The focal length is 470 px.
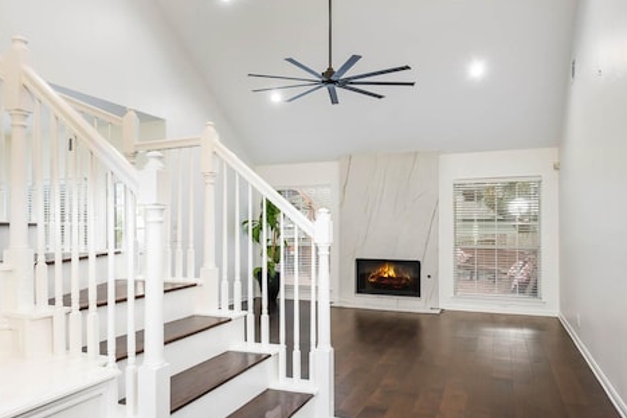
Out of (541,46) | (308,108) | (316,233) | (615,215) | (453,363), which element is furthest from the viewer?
(308,108)

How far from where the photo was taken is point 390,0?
5.34m

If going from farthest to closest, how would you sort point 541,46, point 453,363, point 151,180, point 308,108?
1. point 308,108
2. point 541,46
3. point 453,363
4. point 151,180

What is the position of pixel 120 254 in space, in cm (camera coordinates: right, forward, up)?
(-142, 338, -33)

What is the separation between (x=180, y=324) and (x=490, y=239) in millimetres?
5731

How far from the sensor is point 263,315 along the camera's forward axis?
2800mm

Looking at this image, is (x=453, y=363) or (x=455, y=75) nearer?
(x=453, y=363)

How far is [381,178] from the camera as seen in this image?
24.8 ft

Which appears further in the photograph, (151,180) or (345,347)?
(345,347)

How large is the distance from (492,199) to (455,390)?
13.7 ft

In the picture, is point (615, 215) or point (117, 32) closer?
point (615, 215)

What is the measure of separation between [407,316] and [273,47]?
13.6ft

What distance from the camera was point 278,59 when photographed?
20.5 ft

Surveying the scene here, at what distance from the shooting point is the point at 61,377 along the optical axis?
1.74 m

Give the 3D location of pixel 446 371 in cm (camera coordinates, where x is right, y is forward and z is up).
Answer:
(117, 420, -144)

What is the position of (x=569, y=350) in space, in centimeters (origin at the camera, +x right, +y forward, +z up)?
(264, 498, -146)

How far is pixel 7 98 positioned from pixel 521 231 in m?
6.75

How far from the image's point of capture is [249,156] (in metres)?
8.12

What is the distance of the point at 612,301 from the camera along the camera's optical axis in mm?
3556

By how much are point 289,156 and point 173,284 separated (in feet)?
17.1

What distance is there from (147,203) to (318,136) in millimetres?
5854

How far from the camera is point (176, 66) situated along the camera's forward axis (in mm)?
6088

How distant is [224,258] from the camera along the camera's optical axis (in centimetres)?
312
